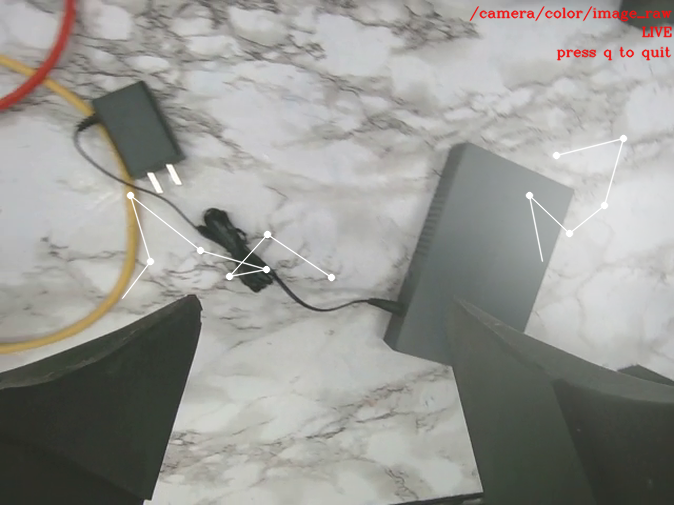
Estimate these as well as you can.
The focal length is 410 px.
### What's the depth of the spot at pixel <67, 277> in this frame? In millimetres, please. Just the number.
271

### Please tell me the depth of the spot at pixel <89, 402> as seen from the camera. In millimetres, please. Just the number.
85

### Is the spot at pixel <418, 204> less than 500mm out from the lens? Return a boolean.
True

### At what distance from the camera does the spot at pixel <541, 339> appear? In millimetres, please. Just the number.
351

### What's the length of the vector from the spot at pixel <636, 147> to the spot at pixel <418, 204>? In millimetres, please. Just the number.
204

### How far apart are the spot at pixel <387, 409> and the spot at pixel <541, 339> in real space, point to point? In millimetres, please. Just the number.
147

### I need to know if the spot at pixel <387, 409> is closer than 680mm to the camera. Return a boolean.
True

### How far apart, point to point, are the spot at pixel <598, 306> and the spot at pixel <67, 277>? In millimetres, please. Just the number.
418

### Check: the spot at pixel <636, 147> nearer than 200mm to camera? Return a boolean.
False

